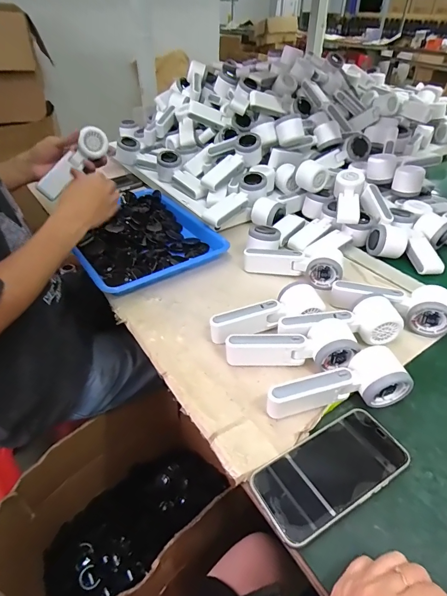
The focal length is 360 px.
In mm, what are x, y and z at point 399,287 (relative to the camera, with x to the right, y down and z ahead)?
(304, -19, 627)

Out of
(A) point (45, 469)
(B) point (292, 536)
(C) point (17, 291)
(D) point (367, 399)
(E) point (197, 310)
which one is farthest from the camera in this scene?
(A) point (45, 469)

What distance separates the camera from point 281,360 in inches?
18.71

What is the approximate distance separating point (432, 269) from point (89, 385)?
2.131 feet

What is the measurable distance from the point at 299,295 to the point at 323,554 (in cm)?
31.4

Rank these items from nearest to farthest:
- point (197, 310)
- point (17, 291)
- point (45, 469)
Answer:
point (17, 291) < point (197, 310) < point (45, 469)

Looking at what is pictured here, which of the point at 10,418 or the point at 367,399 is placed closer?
the point at 367,399

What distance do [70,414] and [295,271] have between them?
48.1 centimetres

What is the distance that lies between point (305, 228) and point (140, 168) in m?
0.509

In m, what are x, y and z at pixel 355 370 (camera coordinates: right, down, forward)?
(0.158, 0.086, 0.434)

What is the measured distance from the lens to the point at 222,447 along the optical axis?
39.9cm

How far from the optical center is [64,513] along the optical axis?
83.8 centimetres

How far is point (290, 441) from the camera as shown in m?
0.406

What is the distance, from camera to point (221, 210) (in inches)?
28.86

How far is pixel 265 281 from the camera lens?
2.128 feet

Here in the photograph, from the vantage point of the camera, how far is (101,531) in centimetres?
81.9

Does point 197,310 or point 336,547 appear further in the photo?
point 197,310

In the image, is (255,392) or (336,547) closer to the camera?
(336,547)

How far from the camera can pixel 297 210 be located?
0.810 meters

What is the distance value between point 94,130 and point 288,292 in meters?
0.511

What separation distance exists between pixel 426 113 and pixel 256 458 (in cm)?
103.5

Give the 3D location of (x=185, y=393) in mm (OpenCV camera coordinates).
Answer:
(-48, 120, 456)

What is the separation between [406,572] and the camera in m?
0.273
